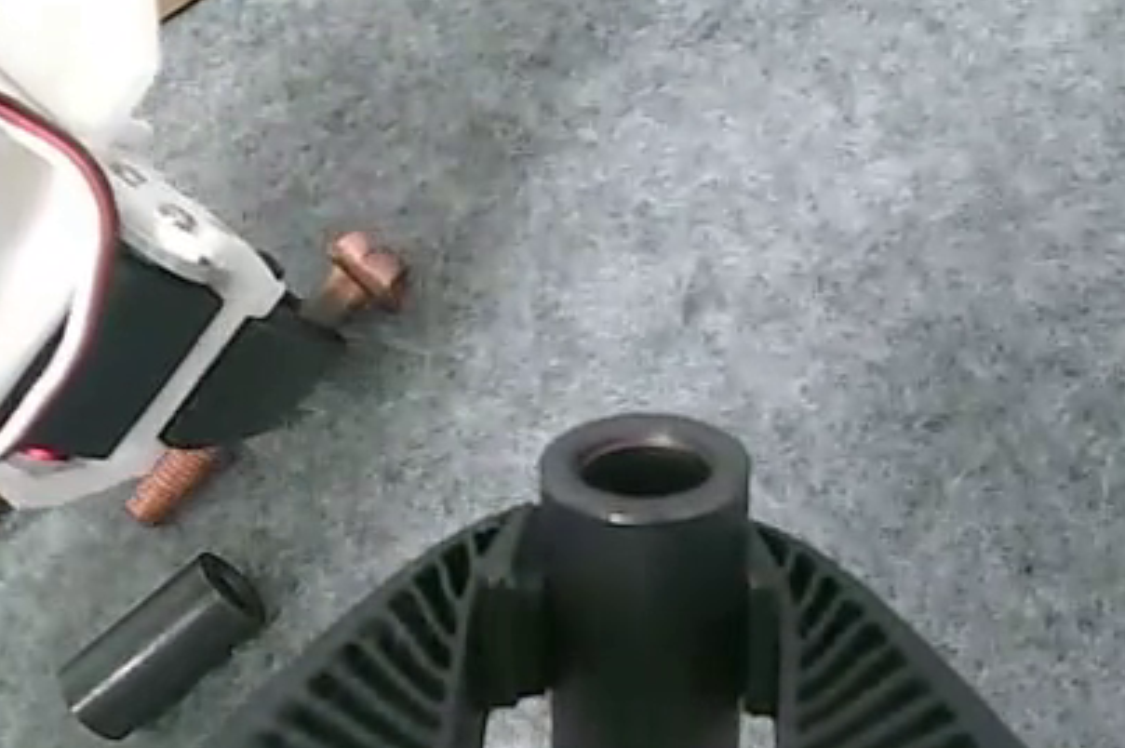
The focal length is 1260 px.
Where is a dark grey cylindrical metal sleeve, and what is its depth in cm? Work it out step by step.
Location: (146, 662)
Opposite edges: (130, 612), (194, 686)
Apparent size = sqrt((194 - 130)^2 + (686 - 612)^2) = 98 px
Actual size: about 1.8 cm
Depth = focal length * actual size / apparent size = 1260 * 1.8 / 98 = 23.1 cm
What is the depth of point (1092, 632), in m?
0.214
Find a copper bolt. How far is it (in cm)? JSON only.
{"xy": [177, 489], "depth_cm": 25.4}
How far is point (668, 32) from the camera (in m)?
0.284
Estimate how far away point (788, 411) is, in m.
0.242
